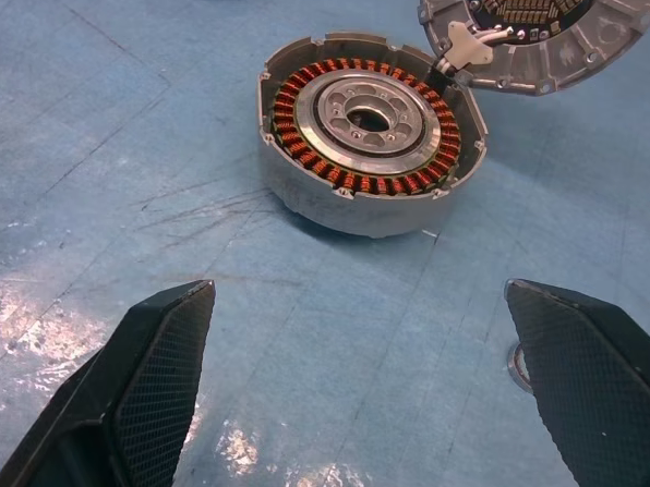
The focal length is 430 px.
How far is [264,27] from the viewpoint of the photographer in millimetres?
258

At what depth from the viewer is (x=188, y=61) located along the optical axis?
0.23 meters

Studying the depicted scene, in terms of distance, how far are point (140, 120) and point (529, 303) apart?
183 mm

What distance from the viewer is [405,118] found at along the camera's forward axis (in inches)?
7.41

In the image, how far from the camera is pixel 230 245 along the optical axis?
17.1cm

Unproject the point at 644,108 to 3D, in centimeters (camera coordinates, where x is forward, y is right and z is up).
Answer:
(27.1, 19.9, 8.5)

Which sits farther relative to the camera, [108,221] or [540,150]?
[540,150]

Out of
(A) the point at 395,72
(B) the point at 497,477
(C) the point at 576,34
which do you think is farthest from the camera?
(A) the point at 395,72

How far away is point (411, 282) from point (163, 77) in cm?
16.2

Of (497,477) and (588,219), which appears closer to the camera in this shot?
(497,477)

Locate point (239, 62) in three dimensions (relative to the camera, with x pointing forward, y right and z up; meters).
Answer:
(0.236, -0.048, 0.101)

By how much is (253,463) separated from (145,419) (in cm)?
8.2

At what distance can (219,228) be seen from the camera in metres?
0.17

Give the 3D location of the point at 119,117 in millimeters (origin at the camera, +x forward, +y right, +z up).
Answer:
(198, -98, 60)

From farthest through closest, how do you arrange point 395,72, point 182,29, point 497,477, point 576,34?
point 182,29 > point 395,72 > point 576,34 > point 497,477

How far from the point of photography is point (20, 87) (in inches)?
7.69

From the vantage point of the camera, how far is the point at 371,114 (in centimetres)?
19.5

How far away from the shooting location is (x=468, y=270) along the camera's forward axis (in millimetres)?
187

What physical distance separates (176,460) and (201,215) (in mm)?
114

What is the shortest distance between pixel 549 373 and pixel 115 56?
0.24 metres

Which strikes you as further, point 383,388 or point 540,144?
point 540,144

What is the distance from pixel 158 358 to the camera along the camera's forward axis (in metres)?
0.07

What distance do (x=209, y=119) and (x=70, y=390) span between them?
16.9 cm
